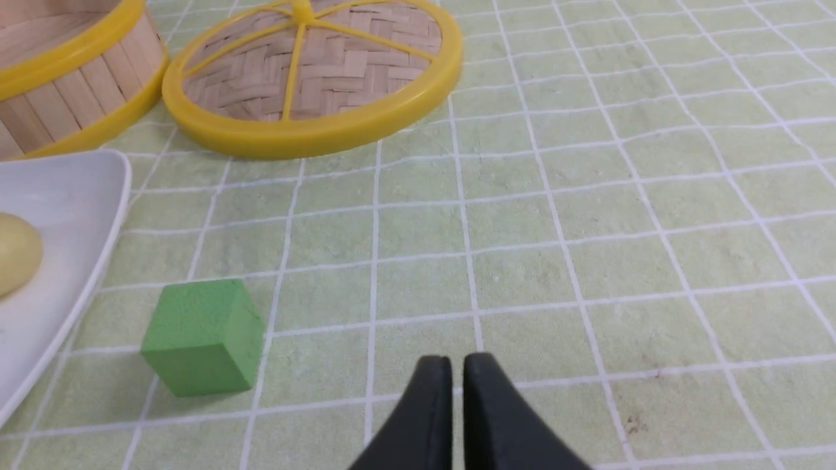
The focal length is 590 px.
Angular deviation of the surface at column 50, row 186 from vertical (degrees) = 52 deg
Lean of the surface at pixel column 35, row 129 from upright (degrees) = 1 deg
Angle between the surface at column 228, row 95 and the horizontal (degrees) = 15 deg
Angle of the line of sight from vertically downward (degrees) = 47 deg
